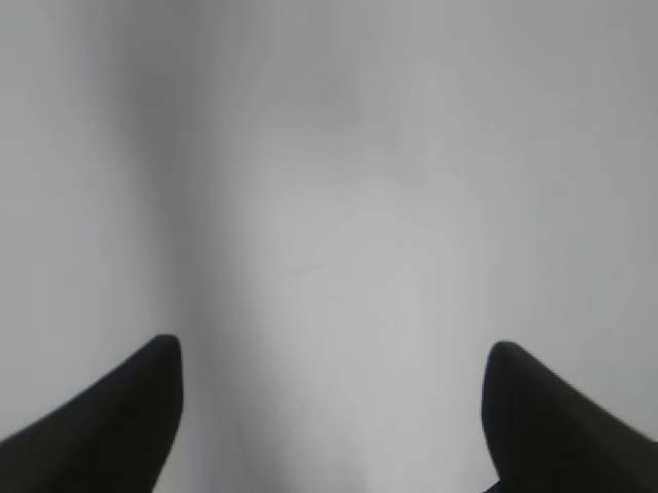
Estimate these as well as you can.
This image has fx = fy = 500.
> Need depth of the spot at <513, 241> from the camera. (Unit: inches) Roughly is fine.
12 in
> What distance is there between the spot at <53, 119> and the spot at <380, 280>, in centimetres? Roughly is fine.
21 cm
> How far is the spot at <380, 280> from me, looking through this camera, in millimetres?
308 mm
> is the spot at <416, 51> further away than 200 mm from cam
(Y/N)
Y
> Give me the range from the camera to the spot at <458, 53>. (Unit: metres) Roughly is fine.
0.29 m
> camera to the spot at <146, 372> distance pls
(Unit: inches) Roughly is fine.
4 in
